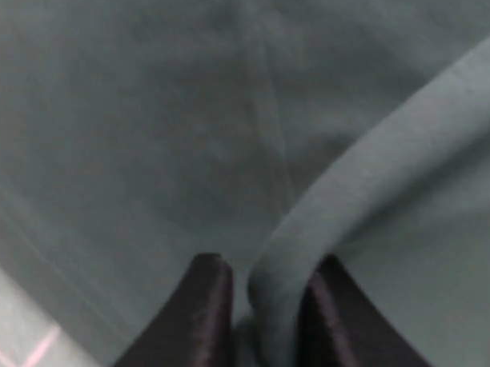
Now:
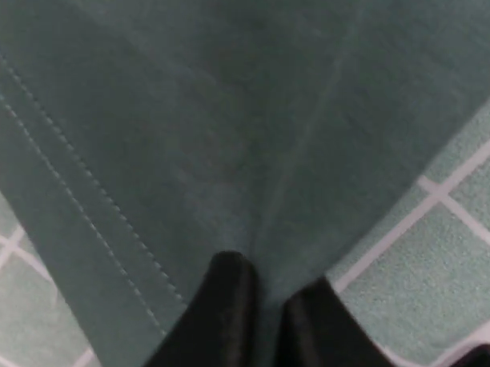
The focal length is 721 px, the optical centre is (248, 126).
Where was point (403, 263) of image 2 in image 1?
out of view
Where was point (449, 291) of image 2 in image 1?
out of view
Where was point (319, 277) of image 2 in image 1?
on the gripper
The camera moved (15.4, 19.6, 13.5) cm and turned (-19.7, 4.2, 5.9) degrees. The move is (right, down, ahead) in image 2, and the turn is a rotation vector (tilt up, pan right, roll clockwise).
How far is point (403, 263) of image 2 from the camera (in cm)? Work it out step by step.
Same point in image 1: out of view, so can't triangulate
Depth ≈ 18.9 cm
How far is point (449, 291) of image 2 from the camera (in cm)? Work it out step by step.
Same point in image 1: out of view, so can't triangulate
Depth ≈ 19.0 cm
